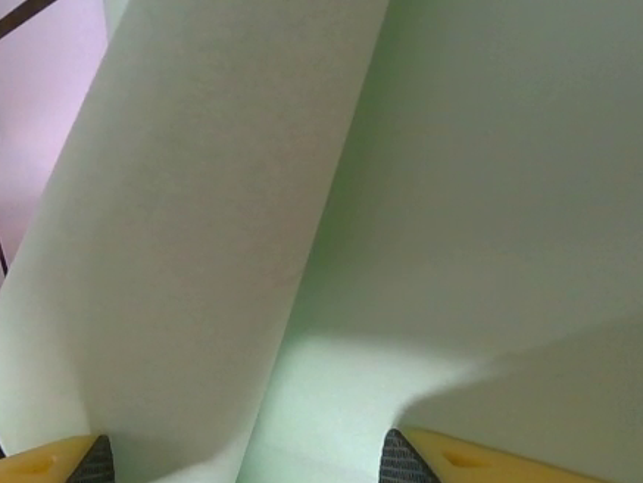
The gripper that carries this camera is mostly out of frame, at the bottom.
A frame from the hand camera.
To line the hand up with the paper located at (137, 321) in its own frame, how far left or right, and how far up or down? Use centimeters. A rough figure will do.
Move 2 cm to the left and 2 cm up.
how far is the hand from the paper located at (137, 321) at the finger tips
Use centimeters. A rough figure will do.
Distance is 3 cm.
